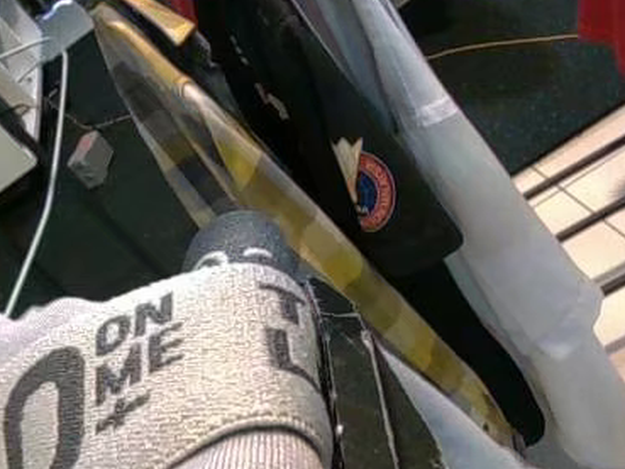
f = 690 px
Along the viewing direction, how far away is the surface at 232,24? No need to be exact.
55 cm
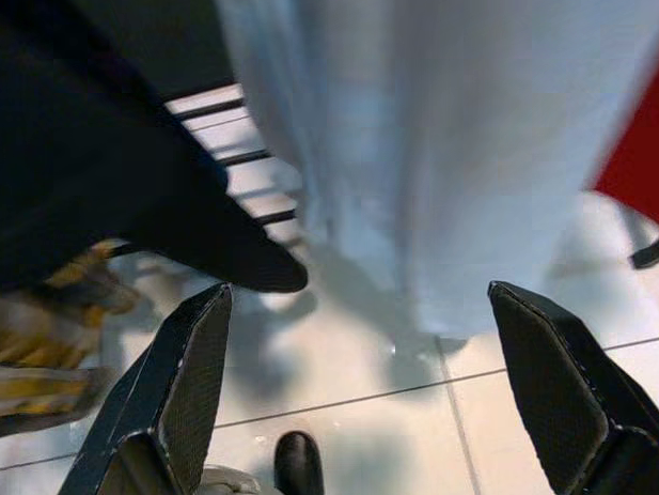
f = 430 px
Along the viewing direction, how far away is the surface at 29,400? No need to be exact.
50 cm
